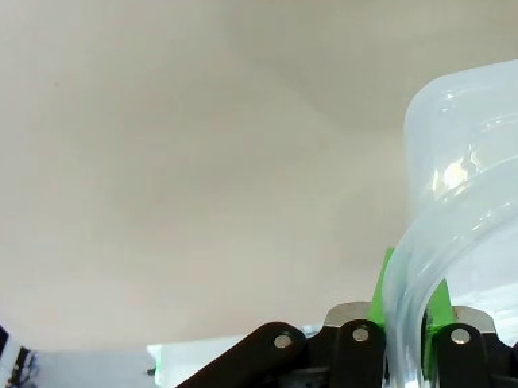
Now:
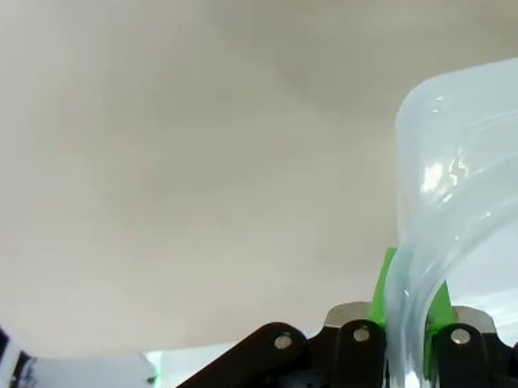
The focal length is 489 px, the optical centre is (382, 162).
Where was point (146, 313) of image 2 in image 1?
[150, 309]
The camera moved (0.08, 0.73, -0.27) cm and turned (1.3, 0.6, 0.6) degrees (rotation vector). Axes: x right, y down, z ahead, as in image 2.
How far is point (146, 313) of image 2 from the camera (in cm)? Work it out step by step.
Match in image 1: (150, 309)
Lens distortion: too large to triangulate
Estimated depth ≈ 39.9 cm
